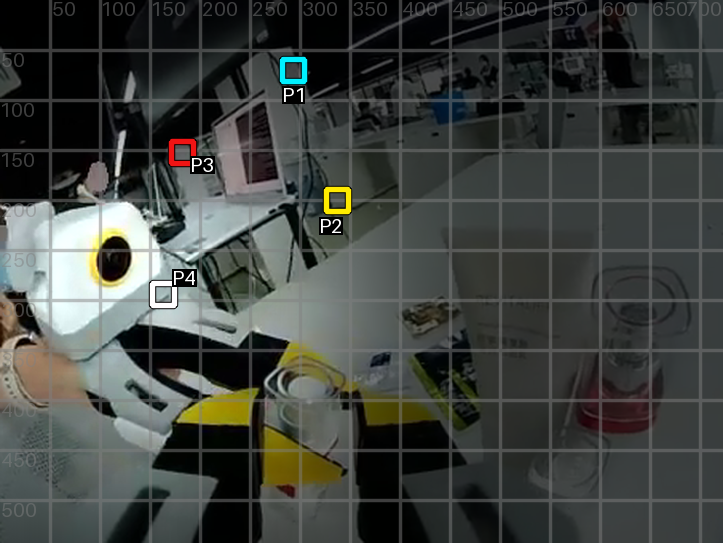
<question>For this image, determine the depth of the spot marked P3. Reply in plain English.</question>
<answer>The camera is 492.0 centimeters from the spot marked P3.</answer>
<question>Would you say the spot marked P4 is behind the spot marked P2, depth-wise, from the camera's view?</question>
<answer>No.</answer>
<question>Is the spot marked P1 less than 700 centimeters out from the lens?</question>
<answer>Yes.</answer>
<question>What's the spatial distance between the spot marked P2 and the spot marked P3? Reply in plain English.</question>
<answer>Looks like 314.7 centimeters.</answer>
